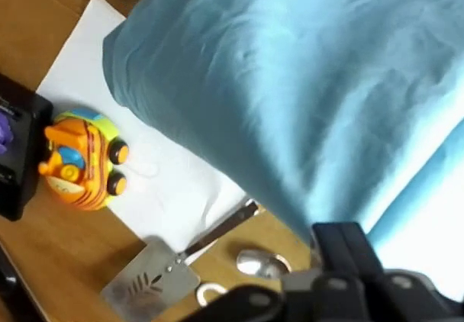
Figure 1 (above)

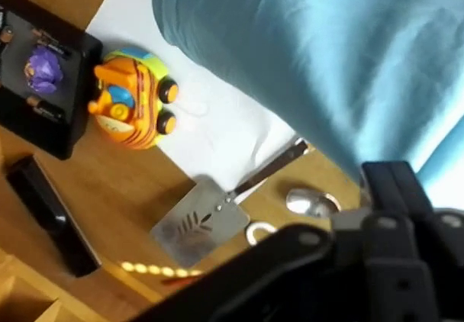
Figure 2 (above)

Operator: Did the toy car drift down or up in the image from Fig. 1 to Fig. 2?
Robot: Up.
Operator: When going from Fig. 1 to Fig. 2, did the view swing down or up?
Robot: Down.
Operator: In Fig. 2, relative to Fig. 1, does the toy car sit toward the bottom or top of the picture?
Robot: Top.
